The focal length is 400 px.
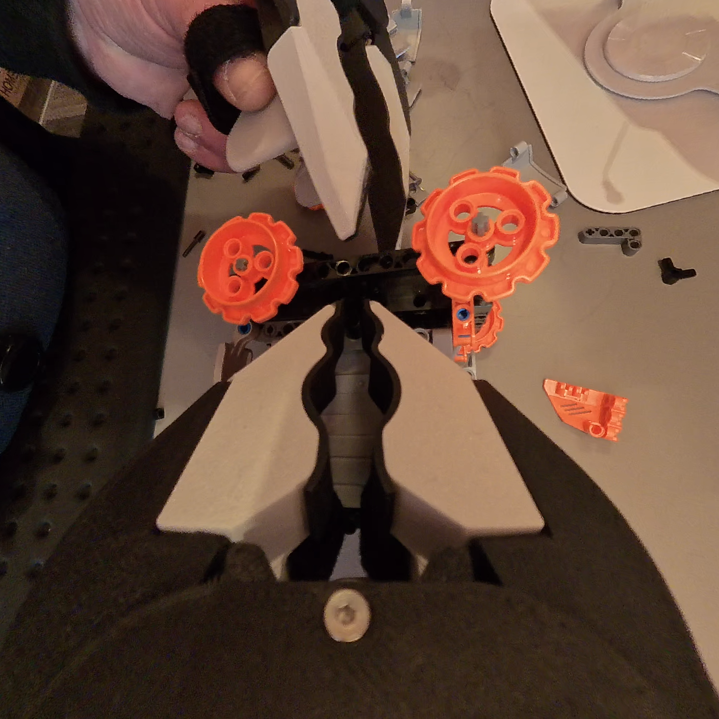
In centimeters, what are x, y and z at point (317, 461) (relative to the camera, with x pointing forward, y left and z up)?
(7.5, 0.8, -1.9)

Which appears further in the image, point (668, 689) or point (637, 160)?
point (637, 160)

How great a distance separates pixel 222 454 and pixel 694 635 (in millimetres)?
242

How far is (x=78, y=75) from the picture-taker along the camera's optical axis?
0.188m

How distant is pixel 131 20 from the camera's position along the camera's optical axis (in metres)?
0.157

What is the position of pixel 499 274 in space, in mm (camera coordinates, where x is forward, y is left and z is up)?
(109, -38, 24)

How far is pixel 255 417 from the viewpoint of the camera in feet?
0.275

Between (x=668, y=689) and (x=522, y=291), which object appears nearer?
(x=668, y=689)

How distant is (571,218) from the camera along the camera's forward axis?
0.253 meters

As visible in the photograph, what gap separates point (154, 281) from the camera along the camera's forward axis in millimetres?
277

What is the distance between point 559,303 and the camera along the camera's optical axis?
0.791 feet

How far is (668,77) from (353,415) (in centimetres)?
31.1

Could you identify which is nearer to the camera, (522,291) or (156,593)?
(156,593)

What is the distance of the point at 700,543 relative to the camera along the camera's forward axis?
0.660 ft

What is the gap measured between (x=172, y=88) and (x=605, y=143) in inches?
10.49

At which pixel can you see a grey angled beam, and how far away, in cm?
(610, 236), 24.0 cm

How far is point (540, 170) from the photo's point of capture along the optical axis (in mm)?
261

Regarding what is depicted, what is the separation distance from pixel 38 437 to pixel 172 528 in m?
0.259

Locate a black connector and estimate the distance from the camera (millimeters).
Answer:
(674,269), 228 millimeters
